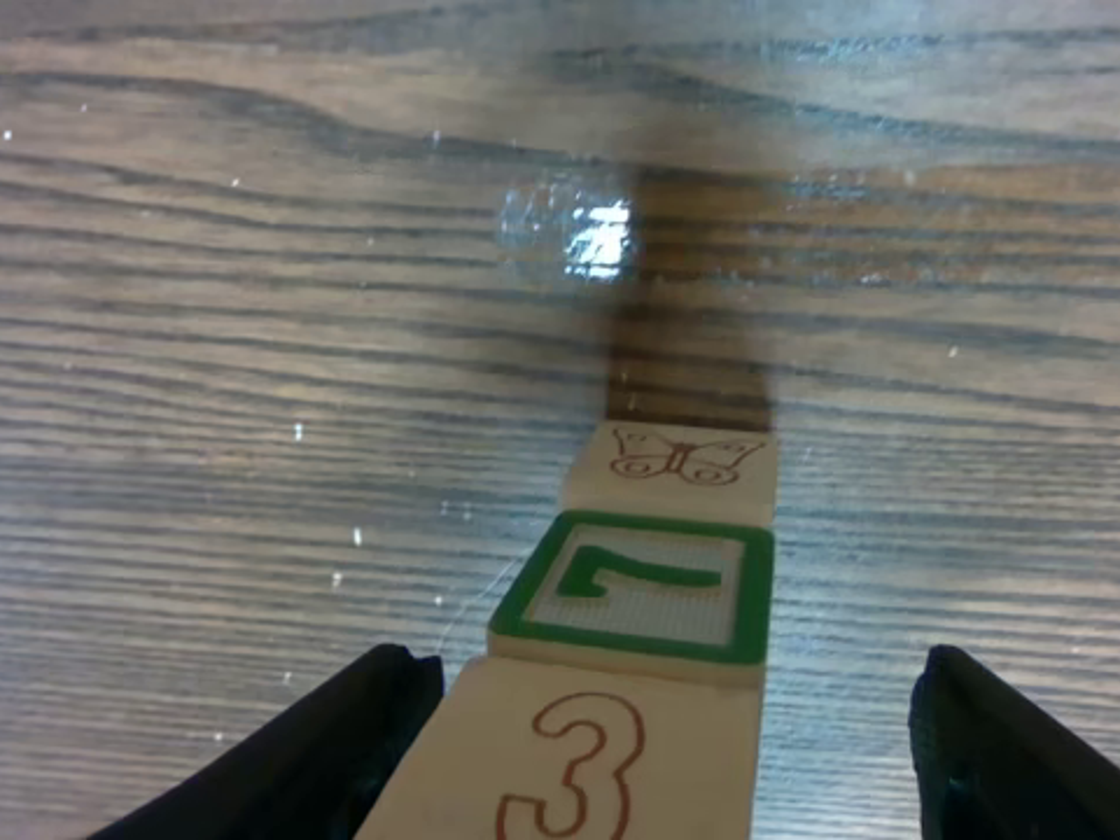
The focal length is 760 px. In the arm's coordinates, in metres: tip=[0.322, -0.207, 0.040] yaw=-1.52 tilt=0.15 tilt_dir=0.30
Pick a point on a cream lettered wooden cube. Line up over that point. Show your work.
Cream lettered wooden cube: pixel (577, 754)
Where the gripper would land: (654, 525)
Error right in the image ≈ -0.005 m
Error up in the image ≈ 0.010 m, after correcting for the viewing angle (in raw pixels, the point is below the landing spot)
Image right, in the arm's axes = (cos(yaw), sin(yaw)) = (cos(-1.52), sin(-1.52)) = (0.051, -0.999)
Image up, in the arm's axes = (-sin(yaw), cos(yaw)) = (0.999, 0.051)
Move = error right · image right + error up · image up = -0.005 · (0.051, -0.999) + 0.010 · (0.999, 0.051) = (0.010, 0.006) m
Goal = tip + move = (0.322, -0.207) + (0.010, 0.006) = (0.332, -0.201) m
Length of the move = √(0.010² + 0.006²) = 0.012 m
Lined up before moving (within 0.02 m)? 0.012 < 0.02, so yes
